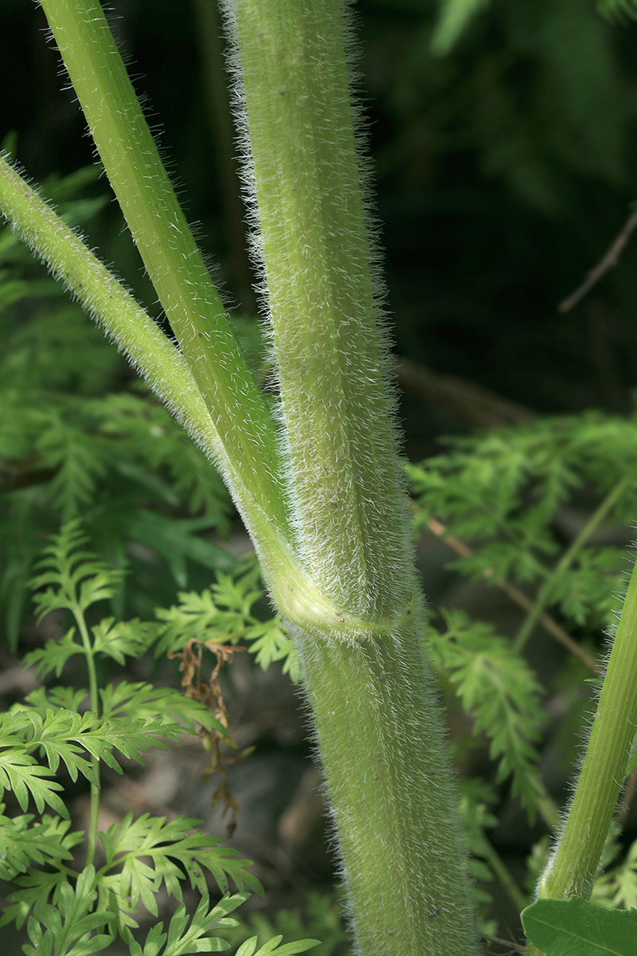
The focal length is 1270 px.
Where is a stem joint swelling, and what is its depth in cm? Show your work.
Location: (334, 617)
Edges: (272, 596), (402, 630)
Apparent size = √((402 − 272)² + (630 − 596)²) = 134 px
Actual size ≈ 2.6 cm
Distance = focal length × actual size / apparent size = 1270 × 2.6 / 134 = 24.6 cm
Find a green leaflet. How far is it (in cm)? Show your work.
Location: (494, 698)
Edges: (455, 612), (535, 812)
Apparent size = √((535 − 455)² + (812 − 612)²) = 215 px
Actual size ≈ 5.6 cm
Distance = focal length × actual size / apparent size = 1270 × 5.6 / 215 = 33.1 cm
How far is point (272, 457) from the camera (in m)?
0.252
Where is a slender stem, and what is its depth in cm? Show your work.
Location: (92, 758)
Edges: (77, 605), (92, 863)
Apparent size = √((92 − 77)² + (863 − 605)²) = 258 px
Actual size ≈ 5.7 cm
Distance = focal length × actual size / apparent size = 1270 × 5.7 / 258 = 28.1 cm
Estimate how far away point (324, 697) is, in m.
0.256
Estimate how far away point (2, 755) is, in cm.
24.5
